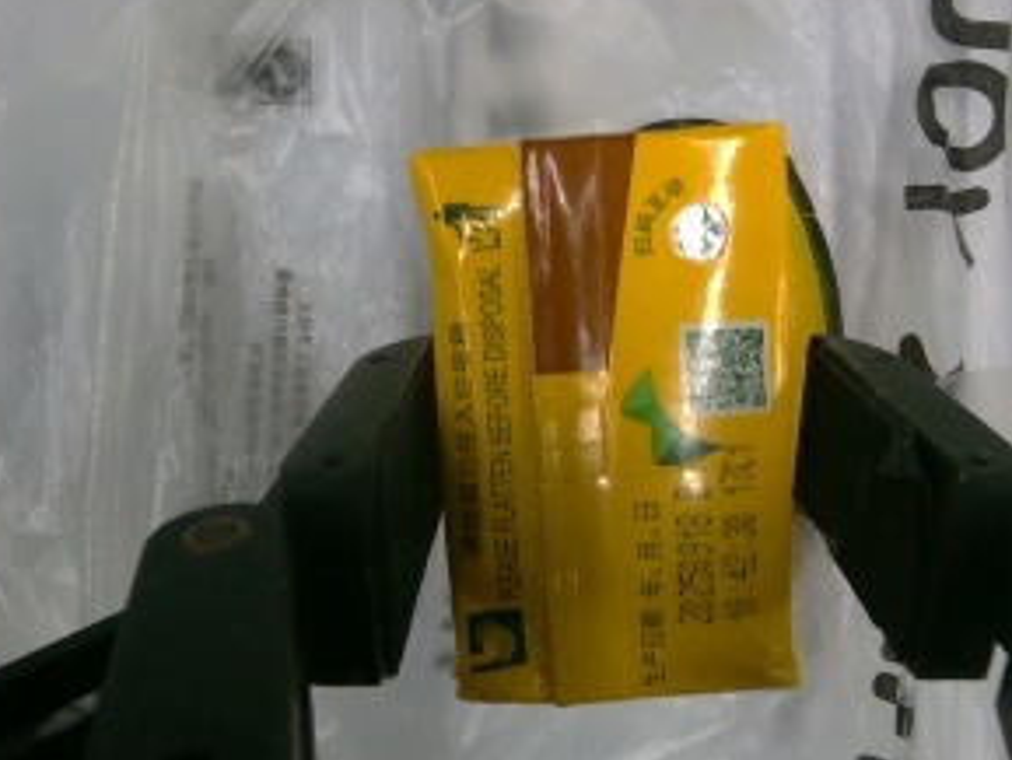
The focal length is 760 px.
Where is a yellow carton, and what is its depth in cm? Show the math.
Location: (625, 274)
Edges: (611, 138), (659, 692)
Span in pixels = sqrt((659 - 611)^2 + (692 - 138)^2) = 556 px
Physical span ≈ 6.1 cm
Distance from the camera = focal length * physical span / span in pixels = 760 * 6.1 / 556 = 8.3 cm
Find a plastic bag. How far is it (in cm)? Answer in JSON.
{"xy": [134, 120], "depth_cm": 16.6}
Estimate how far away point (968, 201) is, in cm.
17.9
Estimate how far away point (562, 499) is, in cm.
8.2
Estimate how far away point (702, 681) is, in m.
0.085
